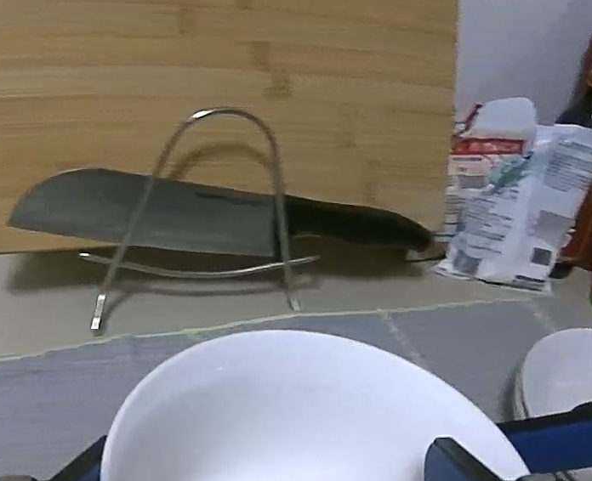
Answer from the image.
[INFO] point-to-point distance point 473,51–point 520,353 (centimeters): 28.2
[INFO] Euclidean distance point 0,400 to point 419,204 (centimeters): 33.0
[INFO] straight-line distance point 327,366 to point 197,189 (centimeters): 23.7
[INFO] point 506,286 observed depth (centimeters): 53.9
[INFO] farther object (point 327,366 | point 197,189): point 197,189
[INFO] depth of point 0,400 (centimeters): 32.5
